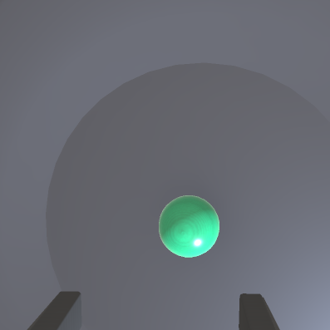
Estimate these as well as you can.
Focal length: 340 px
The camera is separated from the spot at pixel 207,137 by 5.8 inches.
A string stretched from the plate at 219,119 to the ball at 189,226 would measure 2.0 inches.
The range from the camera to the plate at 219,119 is 5.8 inches.
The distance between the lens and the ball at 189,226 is 5.0 inches.
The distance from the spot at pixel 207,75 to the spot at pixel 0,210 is 4.6 inches.
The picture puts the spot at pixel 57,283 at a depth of 6.6 inches.
